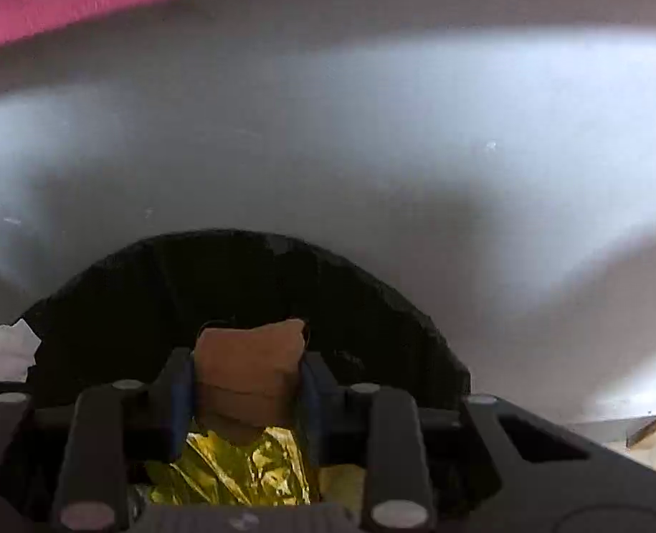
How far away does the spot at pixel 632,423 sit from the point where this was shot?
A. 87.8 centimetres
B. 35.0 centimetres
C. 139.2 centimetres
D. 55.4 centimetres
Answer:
D.
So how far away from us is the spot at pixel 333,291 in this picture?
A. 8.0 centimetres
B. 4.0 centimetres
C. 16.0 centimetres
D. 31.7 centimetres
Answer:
D.
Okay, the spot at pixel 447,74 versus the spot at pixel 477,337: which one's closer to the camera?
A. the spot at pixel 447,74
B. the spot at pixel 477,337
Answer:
A.
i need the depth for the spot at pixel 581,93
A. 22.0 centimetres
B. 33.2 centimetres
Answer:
A.
